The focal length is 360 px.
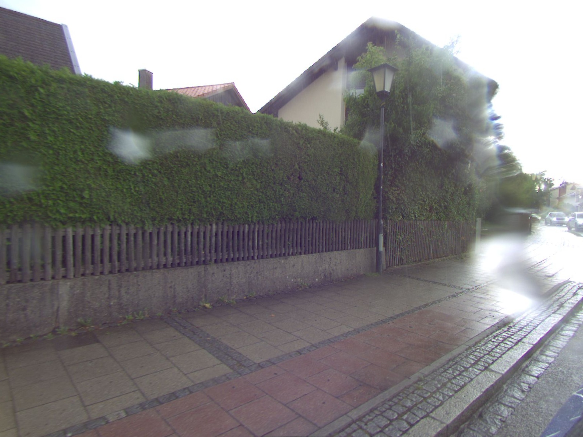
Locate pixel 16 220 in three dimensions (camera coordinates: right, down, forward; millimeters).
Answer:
(-2630, 15, 3482)

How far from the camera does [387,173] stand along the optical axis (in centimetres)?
800

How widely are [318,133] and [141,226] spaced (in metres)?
3.32

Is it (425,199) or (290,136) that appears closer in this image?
(290,136)

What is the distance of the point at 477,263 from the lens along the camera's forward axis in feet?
31.0

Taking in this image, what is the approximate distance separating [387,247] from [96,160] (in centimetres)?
590

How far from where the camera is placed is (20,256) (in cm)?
359

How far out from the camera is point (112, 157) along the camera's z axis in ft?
13.1

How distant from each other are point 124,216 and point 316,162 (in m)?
3.17

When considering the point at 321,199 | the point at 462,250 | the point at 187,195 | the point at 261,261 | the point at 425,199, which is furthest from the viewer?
the point at 462,250

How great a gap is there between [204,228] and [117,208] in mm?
1160

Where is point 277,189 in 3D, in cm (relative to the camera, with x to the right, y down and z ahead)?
(-22, -44, 558)

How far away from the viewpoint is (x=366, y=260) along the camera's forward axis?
730 cm

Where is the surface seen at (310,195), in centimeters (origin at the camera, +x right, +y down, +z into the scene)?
(32, -37, 605)

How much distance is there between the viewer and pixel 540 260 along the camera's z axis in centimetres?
1076

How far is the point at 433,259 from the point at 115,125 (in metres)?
8.06

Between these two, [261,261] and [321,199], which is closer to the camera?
[261,261]

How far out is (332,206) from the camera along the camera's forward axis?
6471 millimetres

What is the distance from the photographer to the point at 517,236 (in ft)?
54.2

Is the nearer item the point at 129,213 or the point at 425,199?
the point at 129,213

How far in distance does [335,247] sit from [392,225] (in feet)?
6.19

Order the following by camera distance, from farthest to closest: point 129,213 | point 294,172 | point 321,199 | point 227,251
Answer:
point 321,199
point 294,172
point 227,251
point 129,213

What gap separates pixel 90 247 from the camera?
394 cm
